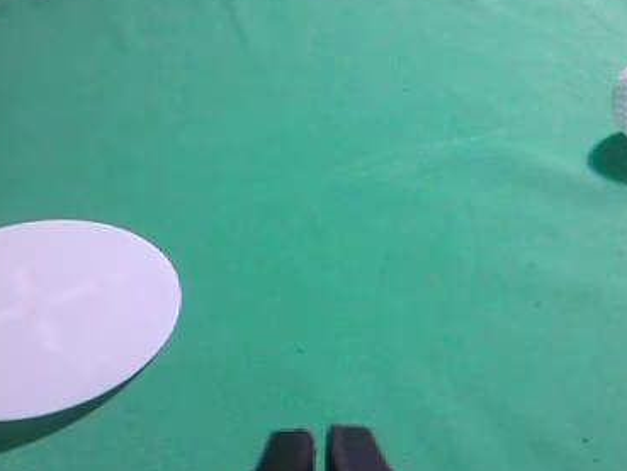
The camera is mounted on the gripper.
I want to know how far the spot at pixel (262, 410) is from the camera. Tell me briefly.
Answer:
Around 0.297 meters.
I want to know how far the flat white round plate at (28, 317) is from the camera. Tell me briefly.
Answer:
Around 0.345 meters.
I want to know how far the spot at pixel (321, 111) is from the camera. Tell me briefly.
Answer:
Around 0.462 meters.
